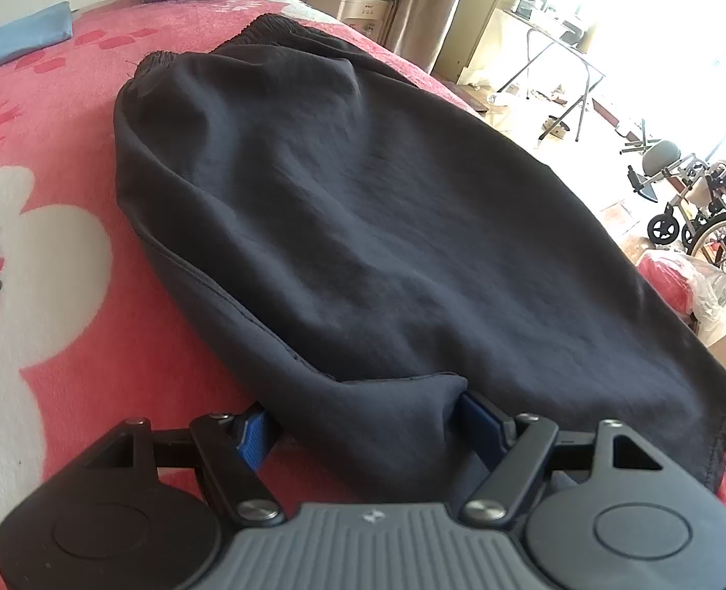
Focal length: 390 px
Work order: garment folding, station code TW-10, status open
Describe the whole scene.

A dark garment is spread over a red and pink blanket with large white flower shapes, and a black and grey gripper reaches in from the bottom edge. In the brightly lit background on the right are a wheelchair, a plastic bag and a table with thin metal legs. A curtain and a cardboard box are near the top.

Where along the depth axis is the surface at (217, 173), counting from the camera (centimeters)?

Somewhere near 17.4 cm.

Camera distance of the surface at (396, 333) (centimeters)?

It's 15.1 cm away.

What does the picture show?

A gripper is at a dark garment with an elastic waistband, lying on a red and pink floral blanket.

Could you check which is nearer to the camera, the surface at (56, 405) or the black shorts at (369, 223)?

The surface at (56, 405) is nearer the lens.

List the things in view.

Dark garment, floral blanket, gripper, wheelchair, folding-leg table, plastic bag, curtain, cardboard box

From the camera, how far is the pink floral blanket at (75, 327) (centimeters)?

14.8 cm, roughly.

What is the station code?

TW-10

